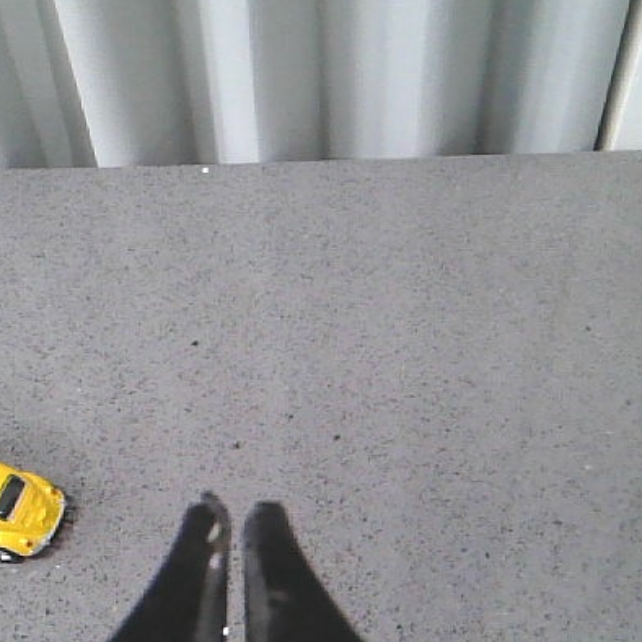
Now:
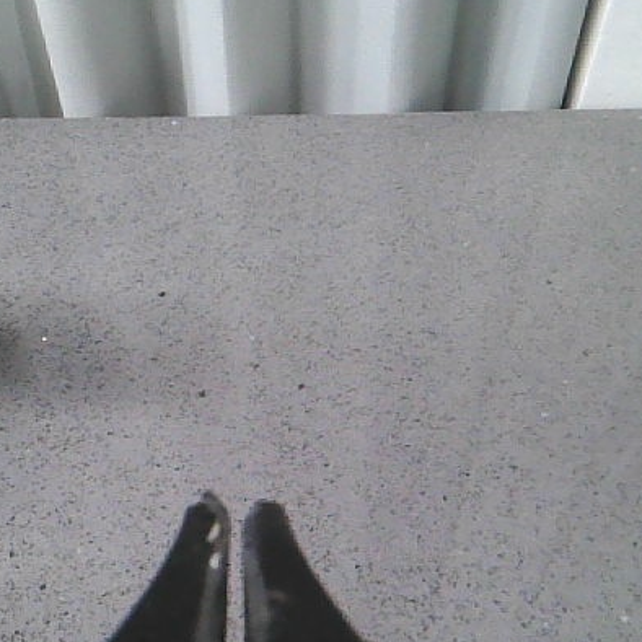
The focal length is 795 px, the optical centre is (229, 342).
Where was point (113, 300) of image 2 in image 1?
[146, 350]
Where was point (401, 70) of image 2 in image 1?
[431, 115]
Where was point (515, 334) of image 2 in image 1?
[555, 383]
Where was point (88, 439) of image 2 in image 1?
[123, 492]
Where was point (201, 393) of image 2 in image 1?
[235, 445]
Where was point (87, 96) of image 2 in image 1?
[119, 145]
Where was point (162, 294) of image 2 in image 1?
[194, 343]
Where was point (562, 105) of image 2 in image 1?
[595, 147]
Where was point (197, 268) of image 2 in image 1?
[230, 316]
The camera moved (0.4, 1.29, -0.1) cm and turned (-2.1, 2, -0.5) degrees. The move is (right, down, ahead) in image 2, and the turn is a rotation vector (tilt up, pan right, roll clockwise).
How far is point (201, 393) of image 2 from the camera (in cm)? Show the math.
Match in image 1: (235, 445)
Lens distortion: small
With the camera's turn undone = (235, 445) rotated by (2.1, -2, 0.5) degrees = (207, 415)
Parallax in y = 415 - 393 = 22 px
Pixels from centre = 415 - 342 = 73 px
Depth = (focal length * move down - pixels from centre * move ahead) / parallax = (795 * 1.29 - 73 * (-0.1)) / 22 = (1025.55 - (-7.3)) / 22 = 1032.85 / 22 = 46.9 cm
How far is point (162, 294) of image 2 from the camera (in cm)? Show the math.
Match in image 1: (194, 343)
Lens distortion: small
With the camera's turn undone = (194, 343) rotated by (2.1, -2, 0.5) degrees = (166, 313)
Parallax in y = 313 - 294 = 19 px
Pixels from centre = 313 - 342 = -29 px
Depth = (focal length * move down - pixels from centre * move ahead) / parallax = (795 * 1.29 - (-29) * (-0.1)) / 19 = (1025.55 - 2.9) / 19 = 1022.65 / 19 = 53.8 cm
